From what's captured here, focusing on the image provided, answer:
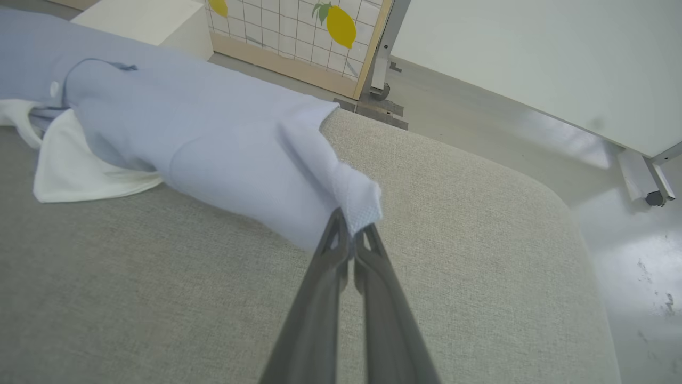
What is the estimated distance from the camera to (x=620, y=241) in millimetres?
829

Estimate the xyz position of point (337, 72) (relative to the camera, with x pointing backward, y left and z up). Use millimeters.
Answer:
(-772, 12, 352)

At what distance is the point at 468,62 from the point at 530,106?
292 millimetres

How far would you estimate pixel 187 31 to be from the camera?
66.2 cm

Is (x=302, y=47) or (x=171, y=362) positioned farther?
(x=302, y=47)

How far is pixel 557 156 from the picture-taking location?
0.975 m

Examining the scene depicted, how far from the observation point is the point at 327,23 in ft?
2.163

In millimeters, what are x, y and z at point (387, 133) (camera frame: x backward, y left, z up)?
(-302, -53, 67)

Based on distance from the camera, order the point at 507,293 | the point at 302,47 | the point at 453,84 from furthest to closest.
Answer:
the point at 453,84 → the point at 302,47 → the point at 507,293

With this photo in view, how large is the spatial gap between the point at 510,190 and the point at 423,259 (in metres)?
0.162

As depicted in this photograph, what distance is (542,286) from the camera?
0.813ft

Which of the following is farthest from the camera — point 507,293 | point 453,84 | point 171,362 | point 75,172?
point 453,84

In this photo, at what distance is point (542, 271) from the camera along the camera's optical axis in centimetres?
25.7

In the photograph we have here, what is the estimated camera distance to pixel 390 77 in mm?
950

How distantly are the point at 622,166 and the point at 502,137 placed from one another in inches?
22.57

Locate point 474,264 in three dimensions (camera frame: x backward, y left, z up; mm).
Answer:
(-236, -120, -65)

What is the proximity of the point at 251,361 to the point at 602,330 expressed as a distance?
33.0 cm

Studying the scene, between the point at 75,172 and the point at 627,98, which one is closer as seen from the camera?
the point at 75,172

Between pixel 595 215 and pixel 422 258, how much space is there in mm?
1024

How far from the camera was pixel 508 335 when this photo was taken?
0.213 m

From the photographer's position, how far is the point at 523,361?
0.208 m

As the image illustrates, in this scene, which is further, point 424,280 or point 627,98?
point 627,98
